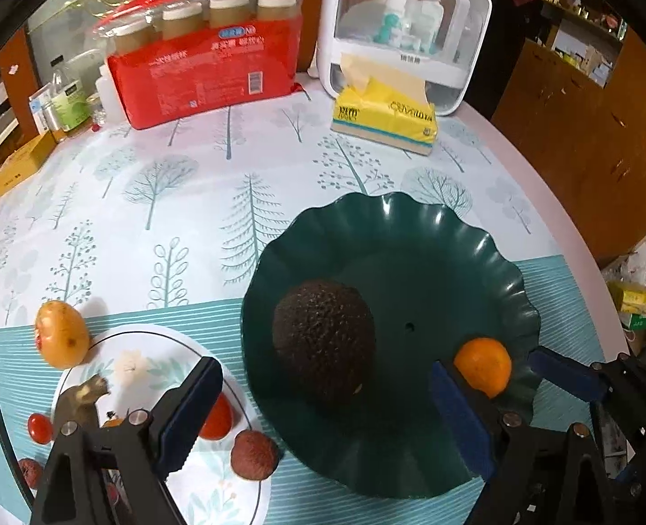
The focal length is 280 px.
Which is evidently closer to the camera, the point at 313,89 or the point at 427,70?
the point at 427,70

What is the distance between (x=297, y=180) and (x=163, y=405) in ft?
0.827

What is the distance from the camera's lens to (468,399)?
0.078 meters

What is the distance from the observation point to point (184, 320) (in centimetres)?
19.1

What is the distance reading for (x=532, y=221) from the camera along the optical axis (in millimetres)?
300

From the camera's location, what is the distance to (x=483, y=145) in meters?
0.395

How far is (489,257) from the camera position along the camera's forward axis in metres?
0.223

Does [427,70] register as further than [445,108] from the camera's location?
No

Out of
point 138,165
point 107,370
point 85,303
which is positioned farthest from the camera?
point 138,165

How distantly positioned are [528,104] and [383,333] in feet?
6.769

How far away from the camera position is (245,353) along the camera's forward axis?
157 mm

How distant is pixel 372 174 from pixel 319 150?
0.073m

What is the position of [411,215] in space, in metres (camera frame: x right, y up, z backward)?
(0.080, 0.043, -0.242)

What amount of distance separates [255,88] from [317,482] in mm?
491

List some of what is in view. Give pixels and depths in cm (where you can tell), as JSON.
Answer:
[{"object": "cardboard box", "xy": [19, 165]}, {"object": "yellow-orange fruit", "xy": [62, 334]}, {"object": "brown lychee", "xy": [254, 454], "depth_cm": 12.3}, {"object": "small red tomato", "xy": [39, 427]}, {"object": "white storage box", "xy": [405, 39]}, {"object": "yellow tissue pack", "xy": [385, 115], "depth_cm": 30.8}]

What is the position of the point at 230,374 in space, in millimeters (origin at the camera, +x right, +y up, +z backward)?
(-65, -76, -173)

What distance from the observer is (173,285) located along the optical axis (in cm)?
20.6

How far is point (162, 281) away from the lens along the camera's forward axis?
20.7 cm
